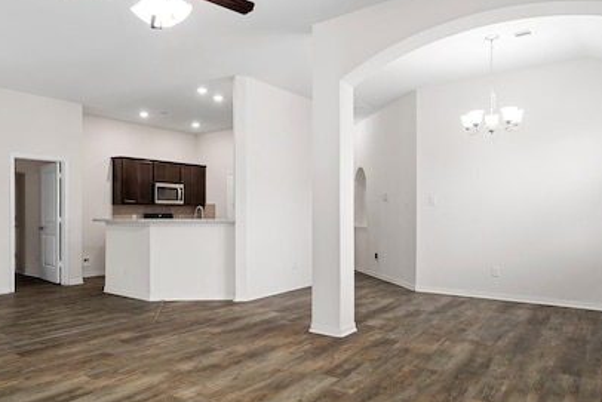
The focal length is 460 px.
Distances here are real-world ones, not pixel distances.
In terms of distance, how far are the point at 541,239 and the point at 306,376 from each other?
13.6ft

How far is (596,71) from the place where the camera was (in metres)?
5.86

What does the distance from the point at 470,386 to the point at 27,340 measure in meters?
3.75

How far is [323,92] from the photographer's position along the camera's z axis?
4.43 meters

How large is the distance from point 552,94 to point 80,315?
630cm

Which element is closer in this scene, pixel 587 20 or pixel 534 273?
pixel 587 20

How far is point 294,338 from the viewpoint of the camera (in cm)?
420

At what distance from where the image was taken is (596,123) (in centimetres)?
586

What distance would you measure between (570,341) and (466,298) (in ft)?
6.24

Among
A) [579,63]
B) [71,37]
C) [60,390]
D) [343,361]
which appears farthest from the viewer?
[579,63]

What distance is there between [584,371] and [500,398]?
1011mm

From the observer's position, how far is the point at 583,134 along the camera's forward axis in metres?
5.92

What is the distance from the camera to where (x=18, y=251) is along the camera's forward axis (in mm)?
8138

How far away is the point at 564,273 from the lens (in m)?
5.98

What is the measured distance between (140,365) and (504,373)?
2726 millimetres

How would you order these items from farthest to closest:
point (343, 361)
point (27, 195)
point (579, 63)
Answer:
1. point (27, 195)
2. point (579, 63)
3. point (343, 361)

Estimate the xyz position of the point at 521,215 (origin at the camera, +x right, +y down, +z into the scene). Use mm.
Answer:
(2769, 197, 6235)

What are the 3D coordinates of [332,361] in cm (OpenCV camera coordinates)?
(23, 127, 363)

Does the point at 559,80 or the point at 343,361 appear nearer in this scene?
the point at 343,361

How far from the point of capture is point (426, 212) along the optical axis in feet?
22.6

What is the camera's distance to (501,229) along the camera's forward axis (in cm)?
635

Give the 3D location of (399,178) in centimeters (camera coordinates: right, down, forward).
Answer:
(151, -35, 746)

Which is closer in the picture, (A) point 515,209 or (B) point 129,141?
(A) point 515,209
